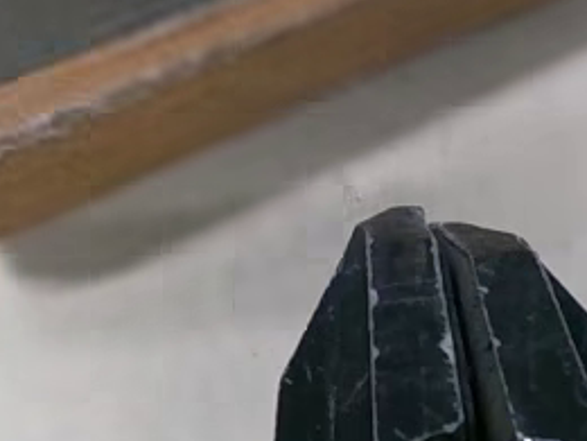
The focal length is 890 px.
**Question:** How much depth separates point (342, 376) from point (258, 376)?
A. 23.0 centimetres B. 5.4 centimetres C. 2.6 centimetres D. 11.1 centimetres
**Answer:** B

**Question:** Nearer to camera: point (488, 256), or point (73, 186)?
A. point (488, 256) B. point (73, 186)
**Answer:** A

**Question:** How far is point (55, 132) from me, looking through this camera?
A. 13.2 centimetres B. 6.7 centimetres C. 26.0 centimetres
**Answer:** A

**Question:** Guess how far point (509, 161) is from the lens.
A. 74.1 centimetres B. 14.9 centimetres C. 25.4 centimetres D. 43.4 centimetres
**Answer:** B

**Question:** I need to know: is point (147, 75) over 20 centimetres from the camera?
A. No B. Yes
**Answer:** A

